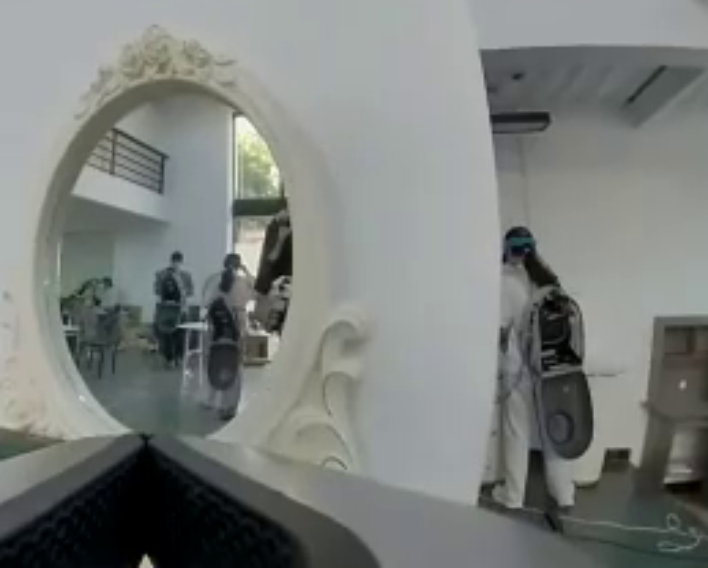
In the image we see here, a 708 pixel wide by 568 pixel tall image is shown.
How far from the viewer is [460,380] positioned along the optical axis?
0.570 metres

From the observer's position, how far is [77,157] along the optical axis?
1.954 feet

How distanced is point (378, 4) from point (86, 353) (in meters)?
0.753

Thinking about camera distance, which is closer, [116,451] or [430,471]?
[116,451]

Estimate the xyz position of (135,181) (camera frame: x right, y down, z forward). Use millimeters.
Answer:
(-354, -172, 610)

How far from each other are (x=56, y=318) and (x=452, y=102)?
0.739m

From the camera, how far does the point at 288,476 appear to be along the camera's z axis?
9.4 cm

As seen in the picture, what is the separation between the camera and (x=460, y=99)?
0.571m

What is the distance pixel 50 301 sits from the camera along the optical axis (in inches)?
23.88

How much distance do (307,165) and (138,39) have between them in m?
0.384

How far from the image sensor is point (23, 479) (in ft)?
0.216

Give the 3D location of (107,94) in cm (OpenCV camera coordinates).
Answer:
(-39.0, -32.6, 56.3)

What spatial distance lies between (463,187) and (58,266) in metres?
0.677

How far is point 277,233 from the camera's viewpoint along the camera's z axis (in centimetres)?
58.1

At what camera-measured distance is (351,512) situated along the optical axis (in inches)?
3.23

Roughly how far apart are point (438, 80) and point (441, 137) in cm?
8.3

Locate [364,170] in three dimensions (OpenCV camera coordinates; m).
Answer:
(0.020, -0.148, 0.563)

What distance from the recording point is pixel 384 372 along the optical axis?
1.850 feet

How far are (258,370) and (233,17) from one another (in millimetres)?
545

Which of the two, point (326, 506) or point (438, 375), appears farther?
point (438, 375)

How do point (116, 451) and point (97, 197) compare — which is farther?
point (97, 197)
